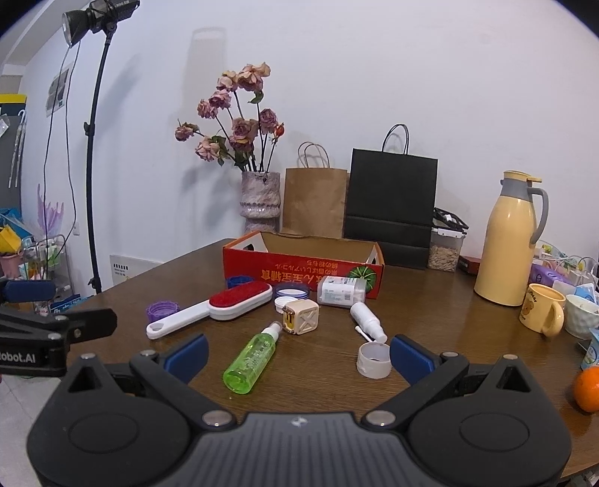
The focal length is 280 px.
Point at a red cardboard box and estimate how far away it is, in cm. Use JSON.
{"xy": [262, 256], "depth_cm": 54.9}
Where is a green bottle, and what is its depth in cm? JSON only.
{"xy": [242, 374], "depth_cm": 26.2}
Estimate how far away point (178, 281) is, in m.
0.561
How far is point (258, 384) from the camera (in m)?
0.286
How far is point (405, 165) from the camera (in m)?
0.704
